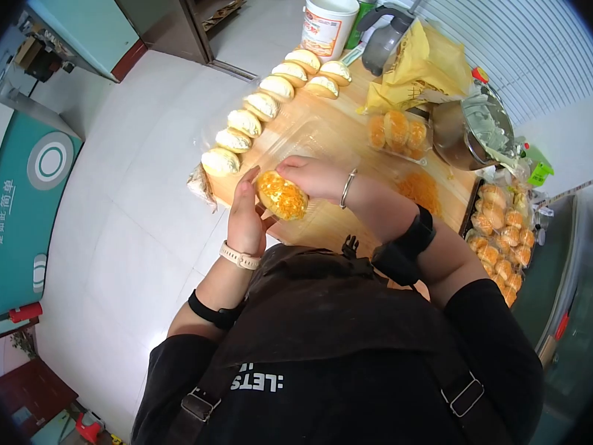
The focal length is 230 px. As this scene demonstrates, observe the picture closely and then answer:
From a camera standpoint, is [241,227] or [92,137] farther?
[92,137]

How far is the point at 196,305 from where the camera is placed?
0.30 m

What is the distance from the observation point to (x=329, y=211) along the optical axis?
0.56m

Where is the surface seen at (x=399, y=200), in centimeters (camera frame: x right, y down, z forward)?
(13.4, -2.8, 27.4)

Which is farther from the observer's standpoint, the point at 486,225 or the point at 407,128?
the point at 486,225

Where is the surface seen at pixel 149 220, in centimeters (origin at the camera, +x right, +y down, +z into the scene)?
(-93.5, -0.9, 123.5)

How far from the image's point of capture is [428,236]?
0.844 feet

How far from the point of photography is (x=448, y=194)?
56.6cm

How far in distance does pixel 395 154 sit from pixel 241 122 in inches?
15.70

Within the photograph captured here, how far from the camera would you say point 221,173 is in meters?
0.51

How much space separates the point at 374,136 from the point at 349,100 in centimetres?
14.3

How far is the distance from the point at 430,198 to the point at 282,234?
41.9cm

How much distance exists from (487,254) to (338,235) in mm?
457

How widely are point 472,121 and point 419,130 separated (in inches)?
10.19

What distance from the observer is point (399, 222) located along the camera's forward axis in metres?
0.27

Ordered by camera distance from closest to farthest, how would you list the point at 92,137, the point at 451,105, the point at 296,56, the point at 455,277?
the point at 455,277
the point at 451,105
the point at 296,56
the point at 92,137

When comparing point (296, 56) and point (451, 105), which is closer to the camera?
point (451, 105)

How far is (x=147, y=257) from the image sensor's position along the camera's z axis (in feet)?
4.20

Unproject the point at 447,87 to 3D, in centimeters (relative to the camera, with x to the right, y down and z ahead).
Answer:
(30.3, -27.0, 32.2)

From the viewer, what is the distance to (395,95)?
45.3 cm

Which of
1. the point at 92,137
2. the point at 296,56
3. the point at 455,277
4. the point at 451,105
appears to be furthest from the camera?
the point at 92,137

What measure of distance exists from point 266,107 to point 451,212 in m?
0.60

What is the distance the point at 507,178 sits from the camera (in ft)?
1.68
